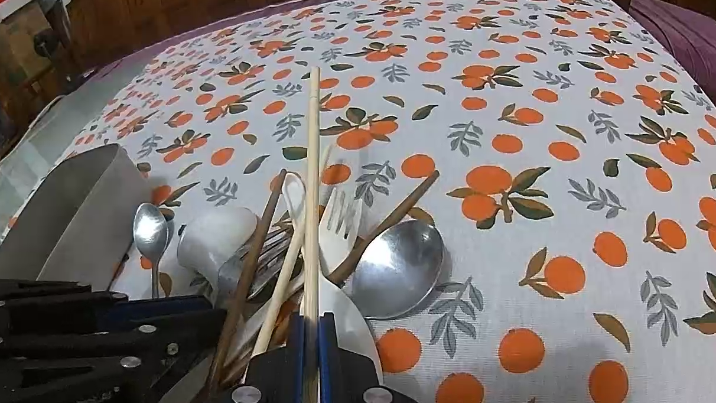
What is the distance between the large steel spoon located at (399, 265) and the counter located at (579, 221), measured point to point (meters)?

Approximately 0.107 meters

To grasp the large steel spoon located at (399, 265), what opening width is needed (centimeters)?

Approximately 3.4 centimeters

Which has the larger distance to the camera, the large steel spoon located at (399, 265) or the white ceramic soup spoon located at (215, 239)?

The white ceramic soup spoon

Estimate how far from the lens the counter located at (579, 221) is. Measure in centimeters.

Approximately 15.4 centimeters

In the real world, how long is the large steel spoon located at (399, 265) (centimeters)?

Approximately 5.0 centimeters

